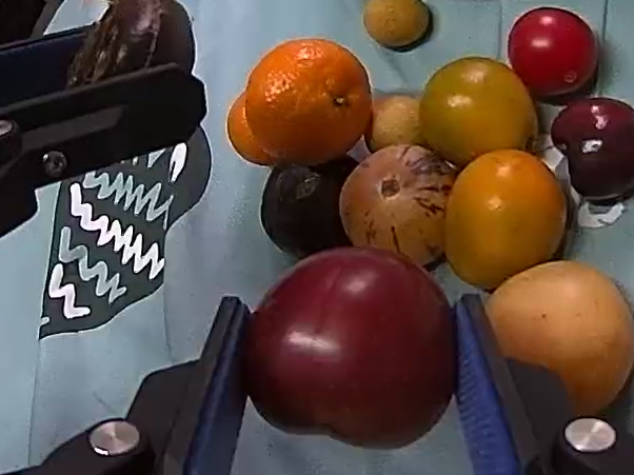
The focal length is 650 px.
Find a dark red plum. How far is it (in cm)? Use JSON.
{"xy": [351, 345], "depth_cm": 10.2}
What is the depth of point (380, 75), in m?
0.279
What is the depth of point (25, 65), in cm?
16.0
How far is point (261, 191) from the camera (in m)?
0.283
